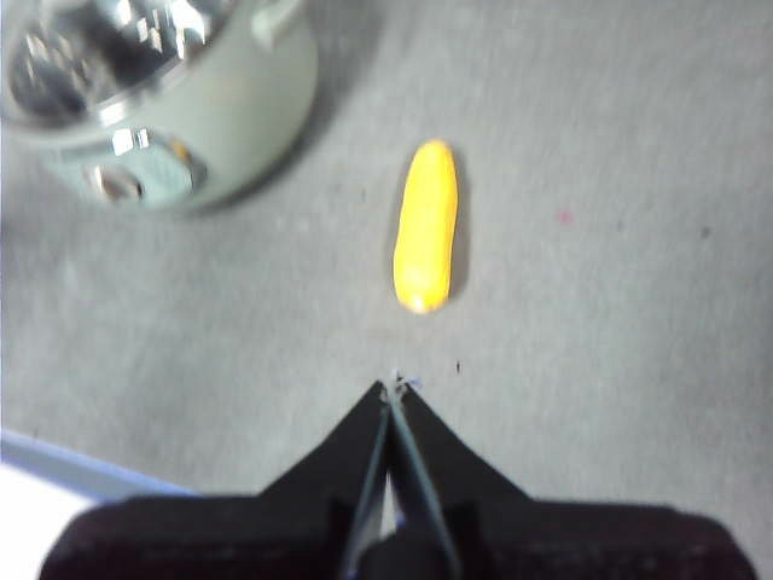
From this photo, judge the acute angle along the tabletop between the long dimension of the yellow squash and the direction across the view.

about 83°

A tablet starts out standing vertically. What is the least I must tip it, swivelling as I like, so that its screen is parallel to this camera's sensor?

about 64°

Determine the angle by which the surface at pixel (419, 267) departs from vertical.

about 83°

